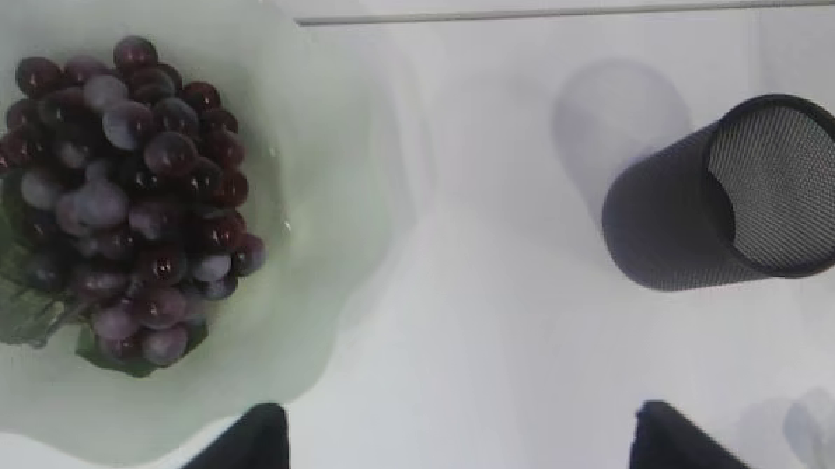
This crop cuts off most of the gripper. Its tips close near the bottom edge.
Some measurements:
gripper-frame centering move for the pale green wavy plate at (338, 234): 6 cm to the left; 3 cm down
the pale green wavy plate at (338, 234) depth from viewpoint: 33 cm
